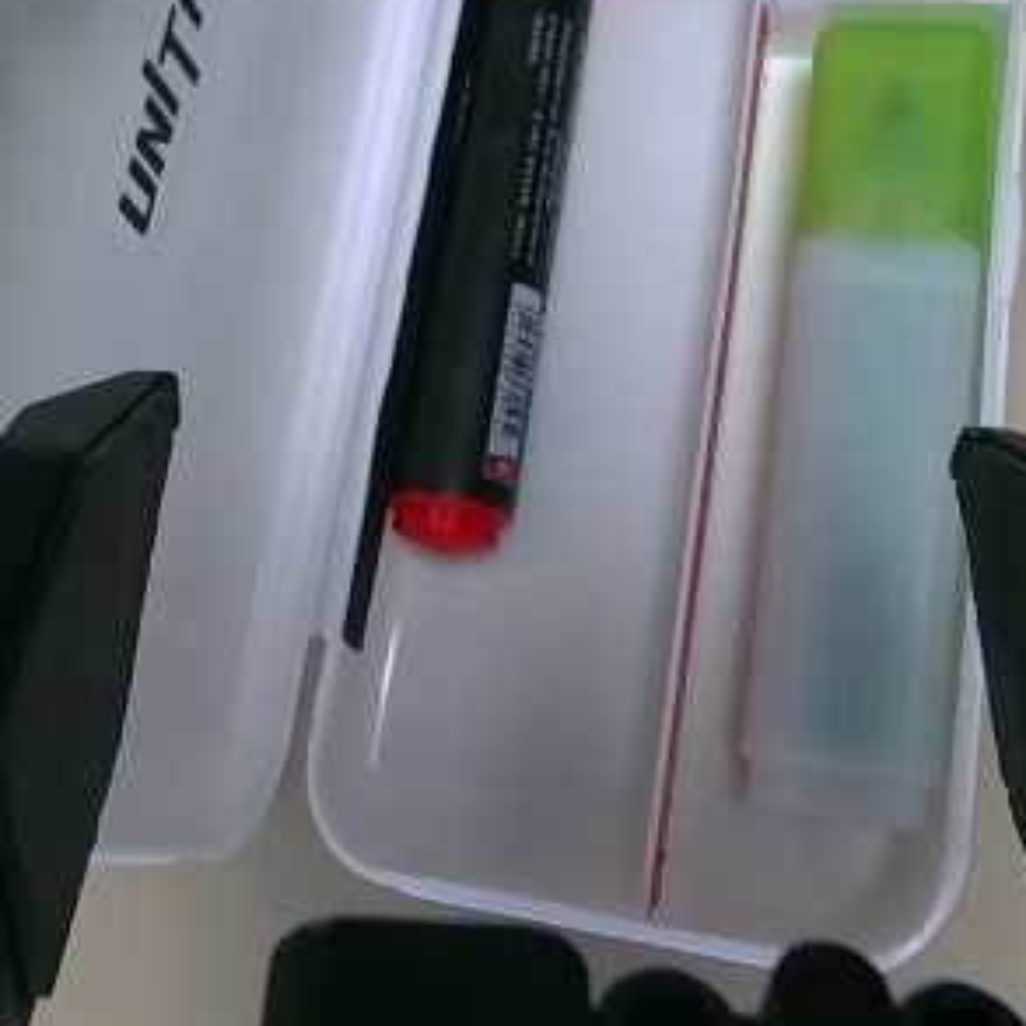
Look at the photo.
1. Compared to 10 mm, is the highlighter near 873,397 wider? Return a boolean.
true
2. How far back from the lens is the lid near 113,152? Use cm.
around 16.6 cm
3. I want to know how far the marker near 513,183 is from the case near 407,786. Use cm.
around 9.0 cm
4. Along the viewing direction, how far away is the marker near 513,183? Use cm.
around 20.8 cm
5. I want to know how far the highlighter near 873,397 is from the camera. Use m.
around 0.193 m
